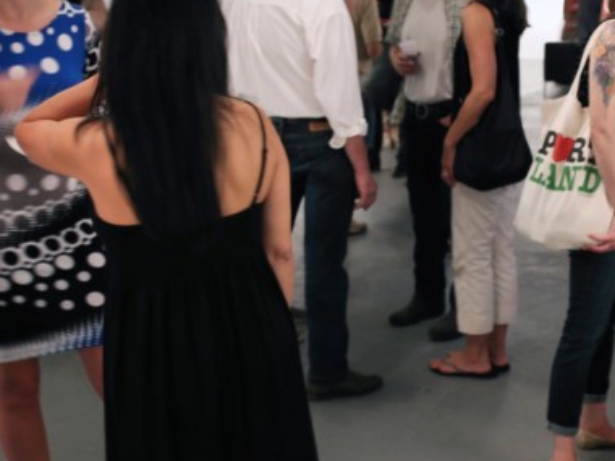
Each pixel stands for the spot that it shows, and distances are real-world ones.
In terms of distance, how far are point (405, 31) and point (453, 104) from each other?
0.48 metres

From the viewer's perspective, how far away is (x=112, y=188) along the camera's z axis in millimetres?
1959

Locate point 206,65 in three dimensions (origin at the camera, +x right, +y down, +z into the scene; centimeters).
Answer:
(-16, -27, 193)

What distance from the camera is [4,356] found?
2681 millimetres

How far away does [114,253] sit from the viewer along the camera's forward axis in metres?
2.01

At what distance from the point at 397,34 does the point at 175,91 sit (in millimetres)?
2822

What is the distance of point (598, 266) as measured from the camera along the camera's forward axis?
294 cm

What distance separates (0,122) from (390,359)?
2.13m

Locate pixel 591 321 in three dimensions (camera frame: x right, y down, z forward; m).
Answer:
(0.77, 0.24, 2.98)

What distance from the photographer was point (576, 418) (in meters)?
3.08

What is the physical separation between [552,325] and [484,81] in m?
1.33

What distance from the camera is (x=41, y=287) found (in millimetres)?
2683

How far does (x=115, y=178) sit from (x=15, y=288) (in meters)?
0.82

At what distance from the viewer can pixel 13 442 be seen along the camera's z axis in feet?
9.11

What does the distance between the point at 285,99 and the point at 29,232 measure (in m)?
1.26

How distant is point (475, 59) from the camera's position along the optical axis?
12.4ft

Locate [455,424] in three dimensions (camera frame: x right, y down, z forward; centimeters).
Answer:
(49, 64, 369)

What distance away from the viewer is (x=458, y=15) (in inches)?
171
